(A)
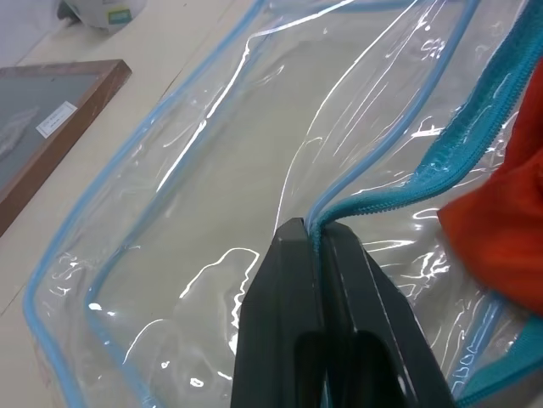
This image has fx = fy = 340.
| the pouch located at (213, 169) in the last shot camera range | 18.3 cm |
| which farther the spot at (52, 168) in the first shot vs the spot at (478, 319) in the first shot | the spot at (52, 168) in the first shot |
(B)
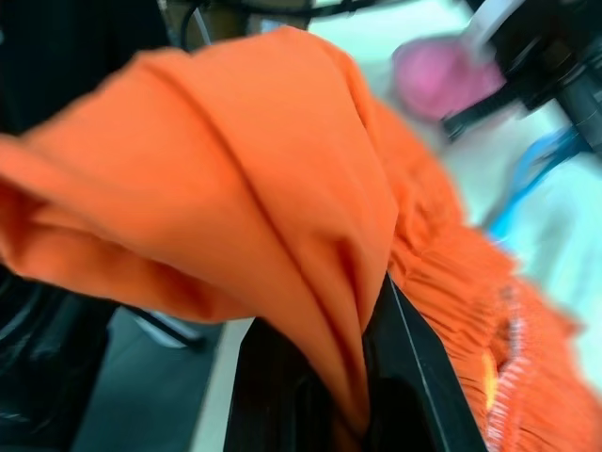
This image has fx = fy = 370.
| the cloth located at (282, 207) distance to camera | 5.8 cm |
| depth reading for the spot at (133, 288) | 6.3 cm |
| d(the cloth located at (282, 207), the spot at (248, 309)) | 1.9 cm |
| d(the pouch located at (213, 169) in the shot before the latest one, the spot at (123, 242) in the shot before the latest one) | 6.2 cm |
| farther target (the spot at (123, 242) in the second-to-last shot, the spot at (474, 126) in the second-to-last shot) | the spot at (123, 242) in the second-to-last shot |
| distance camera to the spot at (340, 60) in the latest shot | 9.2 cm |
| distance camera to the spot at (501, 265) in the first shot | 8.9 cm |
